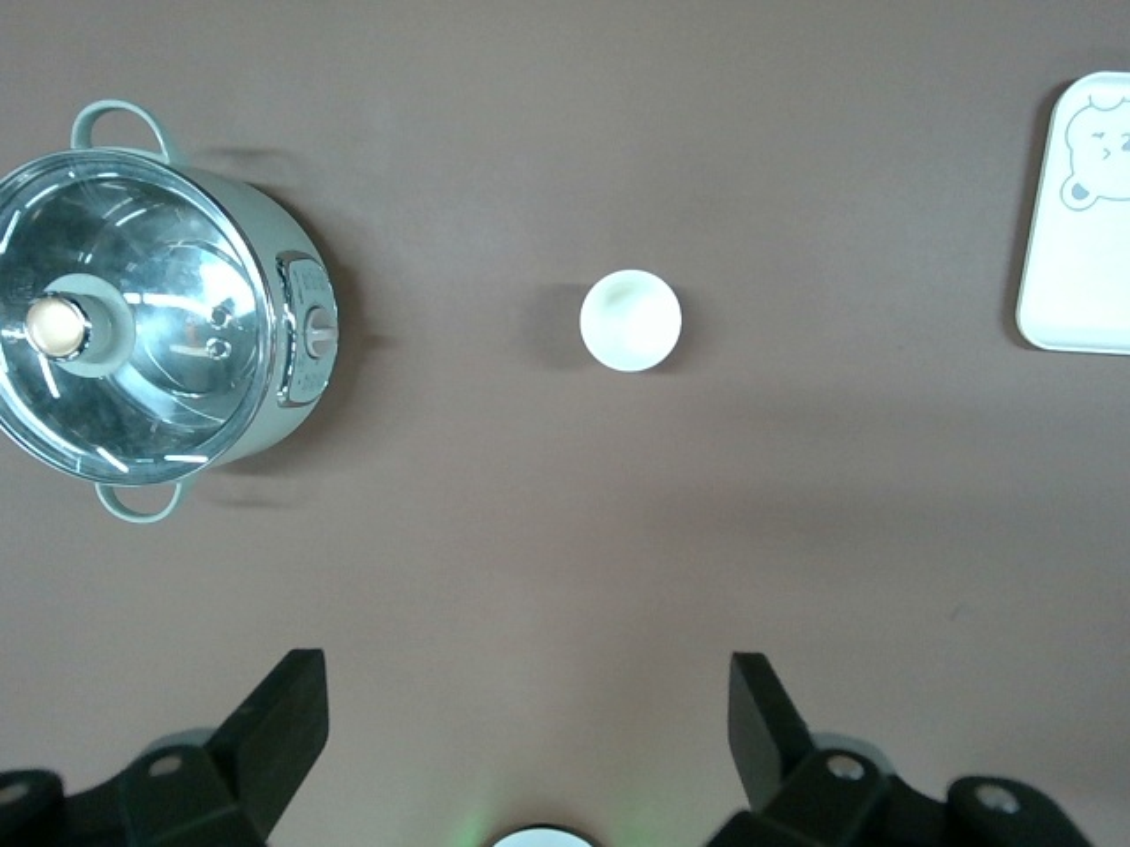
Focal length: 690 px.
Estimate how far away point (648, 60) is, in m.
0.564
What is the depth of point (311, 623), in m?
0.669
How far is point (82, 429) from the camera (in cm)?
52.7
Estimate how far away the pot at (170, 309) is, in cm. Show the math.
Physical span ≈ 25.8 cm
Edges: (38, 457), (239, 182)
Apparent span = √((239 - 38)² + (457 - 182)²) = 341 px
Distance = focal length · physical span / apparent span = 690 · 25.8 / 341 = 52.2 cm
